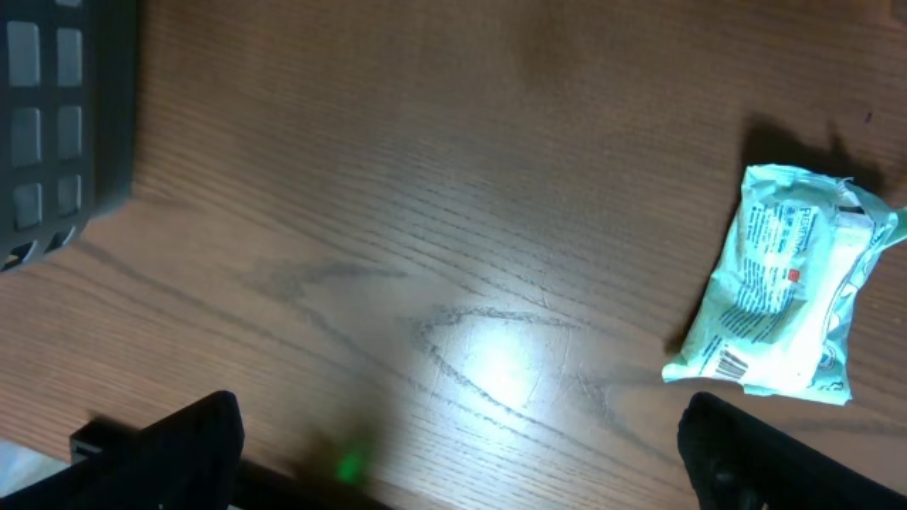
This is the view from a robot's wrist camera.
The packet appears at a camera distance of 7.9 in.
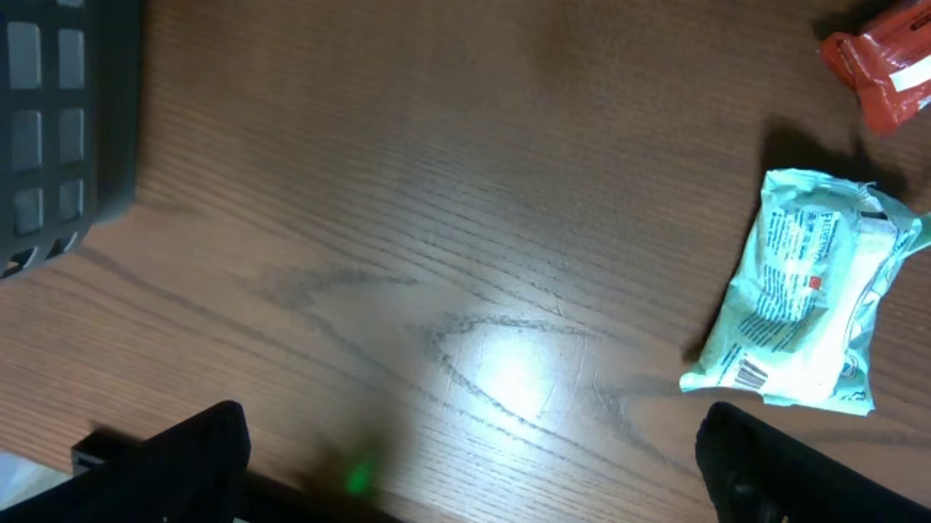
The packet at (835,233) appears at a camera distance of 7.6 in.
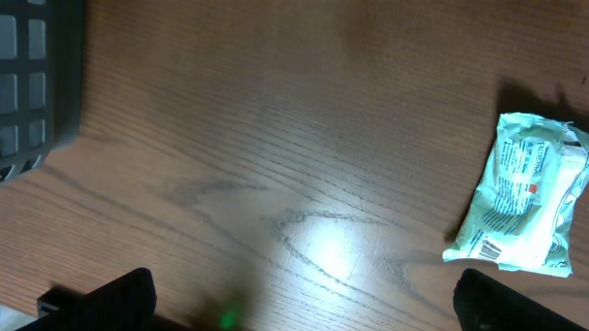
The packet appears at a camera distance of 7.9 in.
